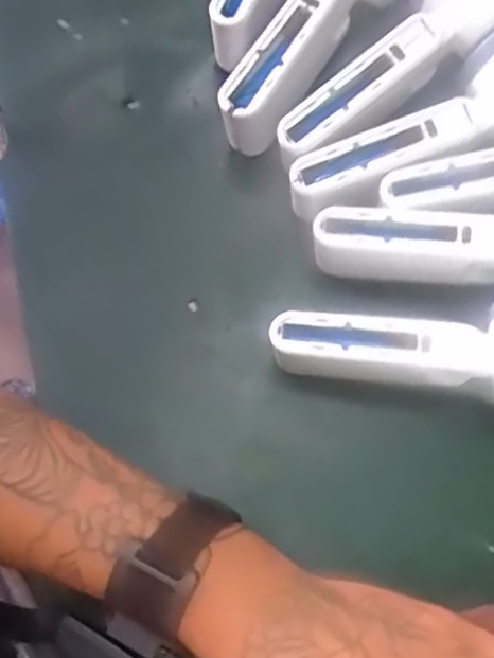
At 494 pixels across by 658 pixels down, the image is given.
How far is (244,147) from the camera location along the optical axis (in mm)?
414

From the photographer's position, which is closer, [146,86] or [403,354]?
[403,354]

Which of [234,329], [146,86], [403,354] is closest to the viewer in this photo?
[403,354]

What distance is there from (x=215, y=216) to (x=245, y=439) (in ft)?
0.426

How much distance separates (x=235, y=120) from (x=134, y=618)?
0.835 ft

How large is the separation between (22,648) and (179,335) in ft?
0.784

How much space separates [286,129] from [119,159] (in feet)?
0.341

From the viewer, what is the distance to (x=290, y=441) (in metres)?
0.380

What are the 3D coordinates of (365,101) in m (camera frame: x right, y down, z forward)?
(0.062, -0.114, 0.390)

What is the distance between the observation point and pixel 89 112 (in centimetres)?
43.9

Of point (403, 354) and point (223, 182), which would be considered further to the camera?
point (223, 182)

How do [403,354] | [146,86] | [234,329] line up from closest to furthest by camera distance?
[403,354]
[234,329]
[146,86]

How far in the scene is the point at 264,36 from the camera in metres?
0.404

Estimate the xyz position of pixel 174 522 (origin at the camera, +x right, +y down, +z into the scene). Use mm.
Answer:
(-30, 83, 301)

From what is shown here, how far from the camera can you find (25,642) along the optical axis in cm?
45.9

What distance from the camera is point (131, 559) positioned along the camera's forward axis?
29.1cm

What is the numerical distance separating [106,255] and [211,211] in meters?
0.064

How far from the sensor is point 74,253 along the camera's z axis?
42.2cm

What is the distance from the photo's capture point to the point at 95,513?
0.301m

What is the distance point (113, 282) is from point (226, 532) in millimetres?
168

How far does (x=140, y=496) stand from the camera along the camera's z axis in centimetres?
30.8

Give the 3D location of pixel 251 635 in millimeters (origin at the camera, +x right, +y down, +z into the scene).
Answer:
(2, 121, 274)
